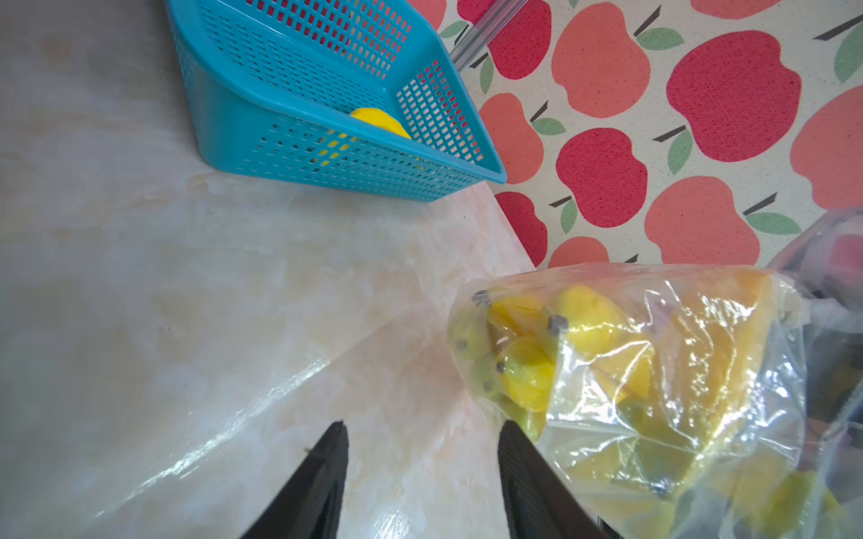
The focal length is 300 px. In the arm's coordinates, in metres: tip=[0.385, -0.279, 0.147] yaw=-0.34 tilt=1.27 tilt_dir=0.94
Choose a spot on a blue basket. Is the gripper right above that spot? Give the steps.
Blue basket: at (283, 64)
Where the gripper would land: (265, 476)
Error right in the image ≈ -0.101 m (as if seen from straight overhead; perspective puts the point's pixel right of the landing spot)
Error up in the image ≈ 0.337 m
Image right, in the arm's axes = (cos(yaw), sin(yaw)) = (cos(-0.34), sin(-0.34)) = (0.943, -0.333)
Image up, in the arm's axes = (-sin(yaw), cos(yaw)) = (0.333, 0.943)
Move = error right × image right + error up × image up = -0.101 × (0.943, -0.333) + 0.337 × (0.333, 0.943) = (0.017, 0.351) m
Target = tip + move = (0.385, -0.279) + (0.017, 0.351) = (0.402, 0.072) m
Distance to move = √(0.017² + 0.351²) = 0.351 m
Lined up (within 0.02 m)? 0.351 ≥ 0.02, so no
